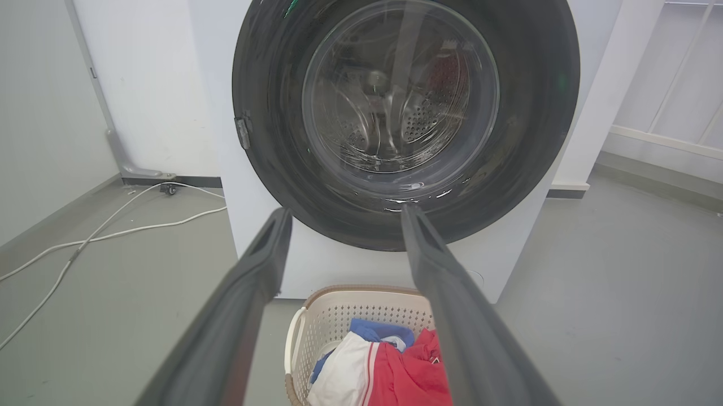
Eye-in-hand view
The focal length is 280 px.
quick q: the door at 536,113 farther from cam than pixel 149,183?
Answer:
Nope
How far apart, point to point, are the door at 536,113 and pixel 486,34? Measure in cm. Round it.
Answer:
13
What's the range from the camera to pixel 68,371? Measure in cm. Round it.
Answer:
51
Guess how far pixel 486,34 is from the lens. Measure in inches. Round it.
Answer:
14
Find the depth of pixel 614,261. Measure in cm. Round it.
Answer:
86
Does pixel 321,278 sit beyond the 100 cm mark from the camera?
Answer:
Nope
